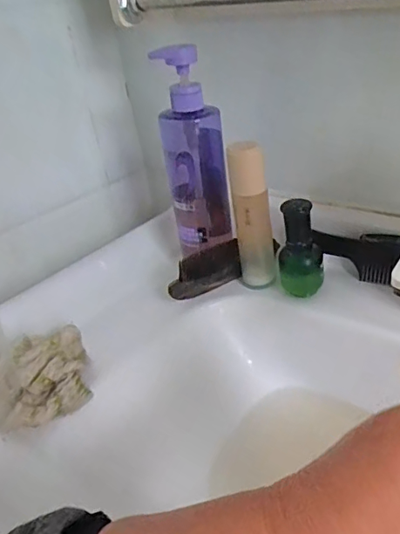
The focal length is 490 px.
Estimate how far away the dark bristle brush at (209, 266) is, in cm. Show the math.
Edge pixels: (168, 287), (240, 256)
Physical size across the view ≈ 9.2 cm
Apparent size = √((240 - 168)² + (287 - 256)²) = 78 px
Depth = focal length · physical size / apparent size = 490 · 9.2 / 78 = 57.8 cm
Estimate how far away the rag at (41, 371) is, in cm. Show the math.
Edge pixels: (46, 333), (45, 425)
Physical size across the view ≈ 8.5 cm
Apparent size = √((46 - 45)² + (425 - 333)²) = 92 px
Depth = focal length · physical size / apparent size = 490 · 8.5 / 92 = 45.3 cm
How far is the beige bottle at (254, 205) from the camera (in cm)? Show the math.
Edge pixels: (243, 141), (261, 288)
Physical size across the view ≈ 16.7 cm
Apparent size = √((261 - 243)² + (288 - 141)²) = 148 px
Depth = focal length · physical size / apparent size = 490 · 16.7 / 148 = 55.3 cm
